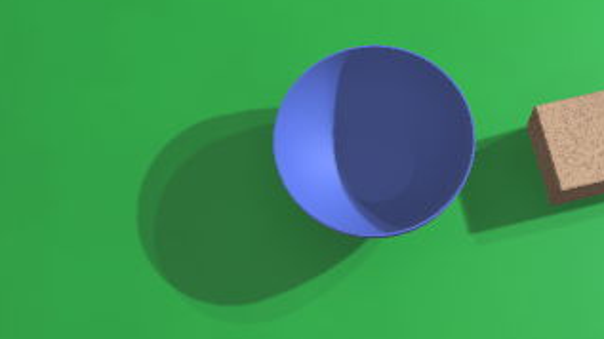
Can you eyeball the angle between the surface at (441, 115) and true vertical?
35 degrees
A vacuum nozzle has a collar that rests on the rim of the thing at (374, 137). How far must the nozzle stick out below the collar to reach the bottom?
0.04 meters
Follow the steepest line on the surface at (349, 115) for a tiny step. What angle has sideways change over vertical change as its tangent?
48 degrees
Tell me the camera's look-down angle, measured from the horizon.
72 degrees
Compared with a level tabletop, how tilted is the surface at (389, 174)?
0 degrees
